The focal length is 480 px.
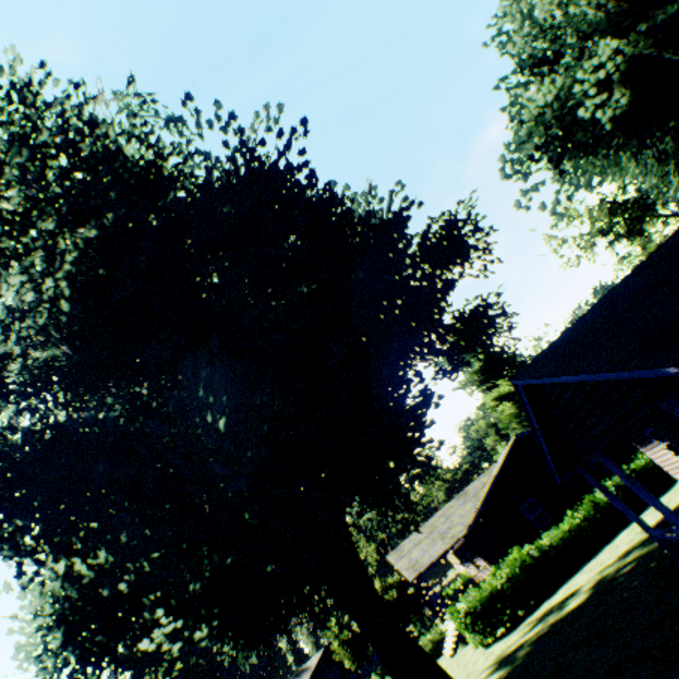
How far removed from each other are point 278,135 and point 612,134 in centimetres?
1410

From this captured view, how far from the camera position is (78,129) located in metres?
13.5

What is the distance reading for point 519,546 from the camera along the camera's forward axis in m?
27.6

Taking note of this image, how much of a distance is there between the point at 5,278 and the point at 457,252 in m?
17.7

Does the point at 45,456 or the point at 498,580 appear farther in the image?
the point at 498,580

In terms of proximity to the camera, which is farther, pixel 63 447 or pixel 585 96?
pixel 585 96

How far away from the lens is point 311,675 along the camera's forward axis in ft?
211

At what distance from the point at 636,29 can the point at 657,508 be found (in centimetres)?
1640

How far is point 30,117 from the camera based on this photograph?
1295 cm

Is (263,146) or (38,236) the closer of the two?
(38,236)

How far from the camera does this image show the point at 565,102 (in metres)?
21.2

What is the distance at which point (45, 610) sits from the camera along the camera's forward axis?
45.2ft

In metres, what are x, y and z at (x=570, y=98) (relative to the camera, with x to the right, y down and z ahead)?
(8.85, -9.25, 20.50)

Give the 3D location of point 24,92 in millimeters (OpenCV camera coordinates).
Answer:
(-8164, -6340, 12346)

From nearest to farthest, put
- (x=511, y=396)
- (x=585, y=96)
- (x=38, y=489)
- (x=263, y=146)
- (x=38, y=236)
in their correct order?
(x=38, y=489) → (x=38, y=236) → (x=263, y=146) → (x=585, y=96) → (x=511, y=396)

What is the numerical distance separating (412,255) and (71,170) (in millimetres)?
17885

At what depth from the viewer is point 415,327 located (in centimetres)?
2245

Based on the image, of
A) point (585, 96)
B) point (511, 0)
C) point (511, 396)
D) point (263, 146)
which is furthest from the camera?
point (511, 396)

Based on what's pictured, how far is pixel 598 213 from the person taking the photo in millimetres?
47447

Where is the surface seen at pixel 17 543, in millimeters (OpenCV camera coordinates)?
(-7785, 4925, 10542)

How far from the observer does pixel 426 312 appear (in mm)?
22507

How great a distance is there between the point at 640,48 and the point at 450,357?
13.3m

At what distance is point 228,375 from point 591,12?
20.0m
